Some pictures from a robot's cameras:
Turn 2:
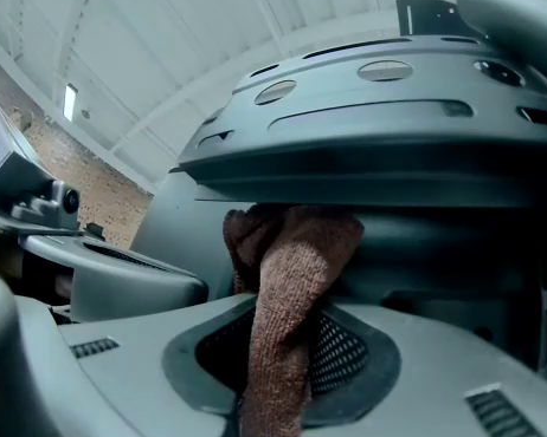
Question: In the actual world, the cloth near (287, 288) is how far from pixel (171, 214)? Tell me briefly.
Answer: About 24.0 centimeters.

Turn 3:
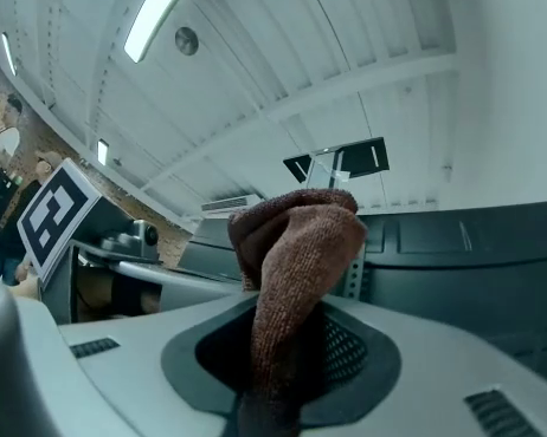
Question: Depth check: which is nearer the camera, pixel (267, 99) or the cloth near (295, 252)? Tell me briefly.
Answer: I'd say the cloth near (295, 252).

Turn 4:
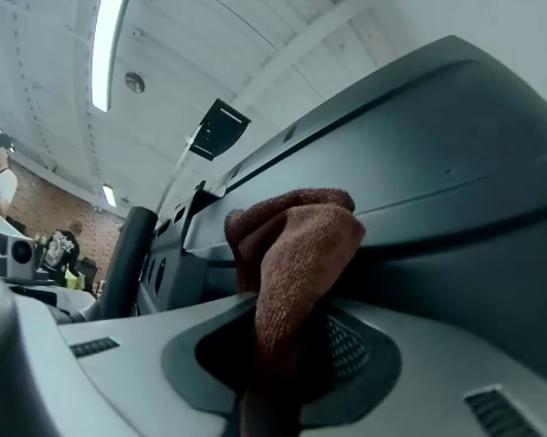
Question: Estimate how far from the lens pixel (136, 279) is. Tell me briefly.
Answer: It's roughly 23.6 centimeters from the lens.

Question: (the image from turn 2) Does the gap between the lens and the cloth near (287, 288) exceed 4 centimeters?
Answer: yes

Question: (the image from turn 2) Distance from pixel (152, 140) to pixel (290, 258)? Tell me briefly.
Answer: Close to 363.8 centimeters.

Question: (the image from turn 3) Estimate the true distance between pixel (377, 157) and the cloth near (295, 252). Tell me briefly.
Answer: ~39.0 centimeters

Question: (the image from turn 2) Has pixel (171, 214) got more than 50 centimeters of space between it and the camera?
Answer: no

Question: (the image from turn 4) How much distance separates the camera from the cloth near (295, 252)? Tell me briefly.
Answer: Around 8.5 centimeters.

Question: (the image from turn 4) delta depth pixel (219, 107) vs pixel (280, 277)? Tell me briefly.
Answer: By about 33.0 centimeters.

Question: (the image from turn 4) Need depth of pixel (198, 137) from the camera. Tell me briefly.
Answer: About 52.8 centimeters.

